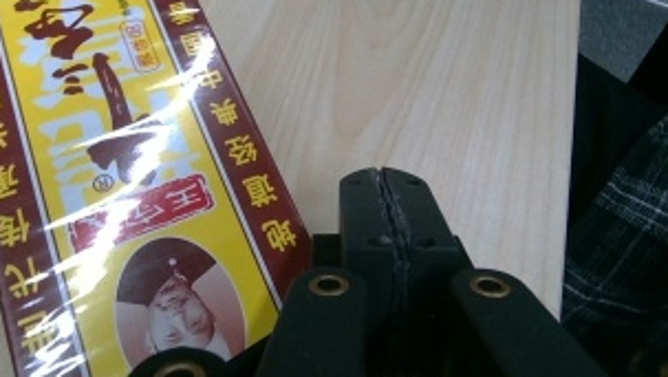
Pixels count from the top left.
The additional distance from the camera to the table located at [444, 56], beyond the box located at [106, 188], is 5.9 centimetres.
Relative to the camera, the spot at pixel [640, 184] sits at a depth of 21.9 centimetres.
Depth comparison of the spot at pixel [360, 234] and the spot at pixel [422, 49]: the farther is the spot at pixel [422, 49].
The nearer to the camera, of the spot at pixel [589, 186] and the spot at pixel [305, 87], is the spot at pixel [305, 87].
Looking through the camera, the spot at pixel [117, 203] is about 9.9 centimetres away.
